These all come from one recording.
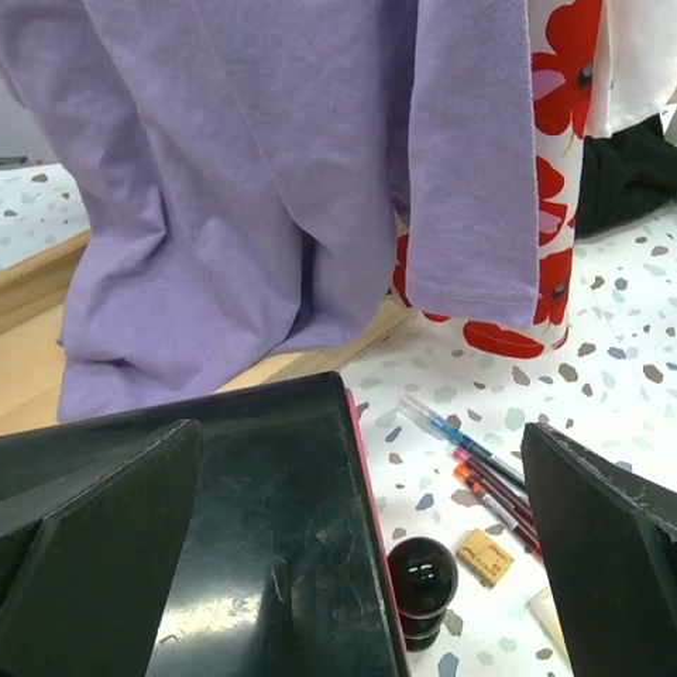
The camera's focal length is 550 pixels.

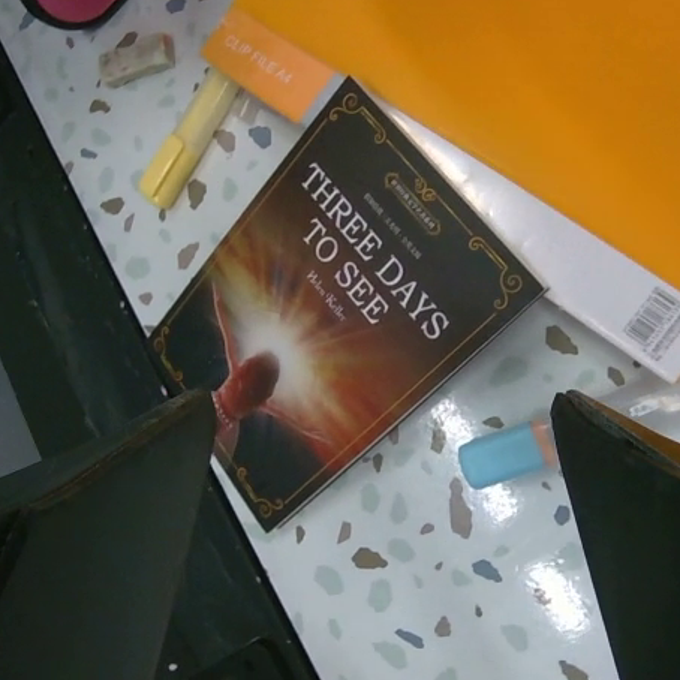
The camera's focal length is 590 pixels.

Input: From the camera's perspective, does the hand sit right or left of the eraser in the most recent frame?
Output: right
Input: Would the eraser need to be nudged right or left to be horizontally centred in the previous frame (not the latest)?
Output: left
